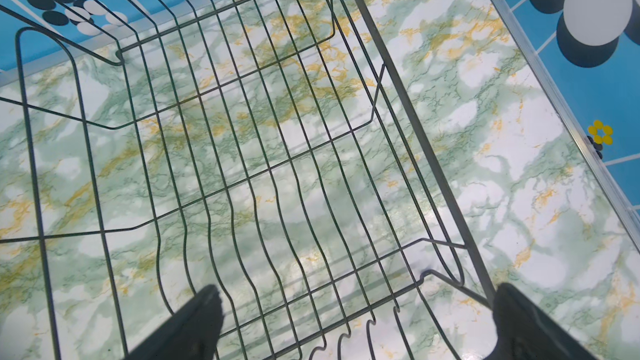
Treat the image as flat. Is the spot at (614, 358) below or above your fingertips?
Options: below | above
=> below
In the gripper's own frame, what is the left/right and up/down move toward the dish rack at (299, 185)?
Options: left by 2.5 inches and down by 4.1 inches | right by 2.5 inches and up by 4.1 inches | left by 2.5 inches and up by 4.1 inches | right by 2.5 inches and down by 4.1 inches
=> left by 2.5 inches and down by 4.1 inches
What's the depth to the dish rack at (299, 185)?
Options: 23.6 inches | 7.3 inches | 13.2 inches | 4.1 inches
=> 13.2 inches
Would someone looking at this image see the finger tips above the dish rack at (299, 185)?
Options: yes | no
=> no
